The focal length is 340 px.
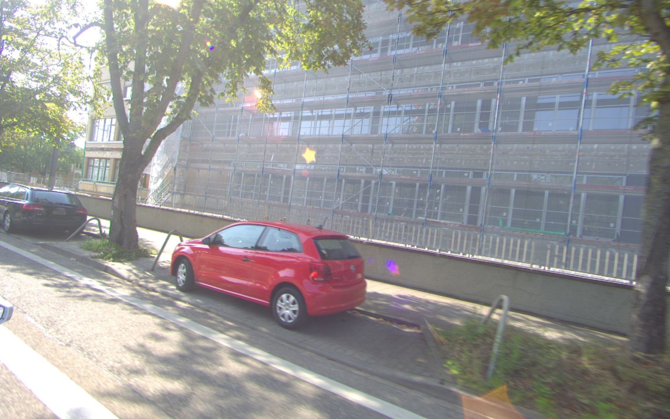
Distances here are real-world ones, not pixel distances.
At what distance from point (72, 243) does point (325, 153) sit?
569 inches

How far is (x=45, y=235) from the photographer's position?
10.4m

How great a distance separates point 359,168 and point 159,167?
53.3 feet

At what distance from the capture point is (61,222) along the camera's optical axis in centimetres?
1029

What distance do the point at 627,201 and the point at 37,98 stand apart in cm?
2384

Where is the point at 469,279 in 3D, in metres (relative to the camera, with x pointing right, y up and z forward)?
(3.11, -1.36, 8.05)

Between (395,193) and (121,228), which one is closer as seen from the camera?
(121,228)

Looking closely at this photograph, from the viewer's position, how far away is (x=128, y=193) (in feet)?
28.1

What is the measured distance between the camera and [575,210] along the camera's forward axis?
13242mm

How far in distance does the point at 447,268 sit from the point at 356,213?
33.4ft

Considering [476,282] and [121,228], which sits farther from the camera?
[121,228]

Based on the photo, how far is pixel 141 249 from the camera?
8.78m

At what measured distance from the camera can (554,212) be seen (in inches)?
587

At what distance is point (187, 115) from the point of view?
28.2 feet

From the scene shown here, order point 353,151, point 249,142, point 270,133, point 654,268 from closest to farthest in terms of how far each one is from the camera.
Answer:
point 654,268
point 353,151
point 270,133
point 249,142

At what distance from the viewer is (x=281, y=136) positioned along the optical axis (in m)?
21.3

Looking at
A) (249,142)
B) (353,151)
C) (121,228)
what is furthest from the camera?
(249,142)

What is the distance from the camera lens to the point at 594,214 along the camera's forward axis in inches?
510

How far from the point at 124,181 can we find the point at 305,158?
47.3 ft

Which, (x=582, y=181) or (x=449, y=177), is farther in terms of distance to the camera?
(x=449, y=177)

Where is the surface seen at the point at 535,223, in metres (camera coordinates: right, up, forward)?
(8.02, -0.17, 13.87)

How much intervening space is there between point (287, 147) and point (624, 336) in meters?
19.9

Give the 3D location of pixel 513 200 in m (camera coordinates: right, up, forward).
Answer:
(8.11, 0.81, 15.75)
